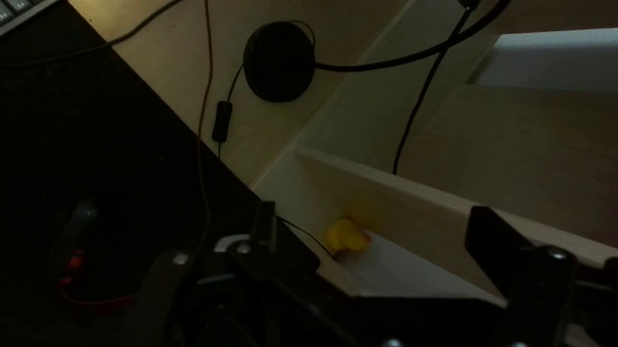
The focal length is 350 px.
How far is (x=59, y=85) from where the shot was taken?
40.3cm

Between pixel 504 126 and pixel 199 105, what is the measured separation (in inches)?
22.94

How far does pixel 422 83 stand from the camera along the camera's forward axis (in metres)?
0.725

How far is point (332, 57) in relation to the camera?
0.603 metres

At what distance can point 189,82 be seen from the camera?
487mm

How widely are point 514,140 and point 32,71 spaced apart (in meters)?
0.755

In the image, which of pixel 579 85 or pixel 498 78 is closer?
pixel 579 85

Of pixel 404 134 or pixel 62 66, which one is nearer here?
pixel 62 66

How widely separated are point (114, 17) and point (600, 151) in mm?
745

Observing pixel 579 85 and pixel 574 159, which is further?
pixel 579 85

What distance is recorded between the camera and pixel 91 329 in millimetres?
496

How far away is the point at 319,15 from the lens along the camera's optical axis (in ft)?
1.857

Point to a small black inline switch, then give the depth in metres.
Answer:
(221, 122), 0.519 metres

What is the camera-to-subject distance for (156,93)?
46.5cm

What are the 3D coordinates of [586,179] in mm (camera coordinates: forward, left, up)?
(573, -447, -6)

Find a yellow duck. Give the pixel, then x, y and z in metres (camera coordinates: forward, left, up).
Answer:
(346, 235), at (0.670, -0.070, -0.115)

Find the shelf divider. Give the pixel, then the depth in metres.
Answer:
(411, 193), 0.429 metres

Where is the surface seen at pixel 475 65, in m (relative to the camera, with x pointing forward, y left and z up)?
(0.840, -0.393, 0.261)

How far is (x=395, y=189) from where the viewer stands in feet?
1.466

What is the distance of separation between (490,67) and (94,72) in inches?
31.65
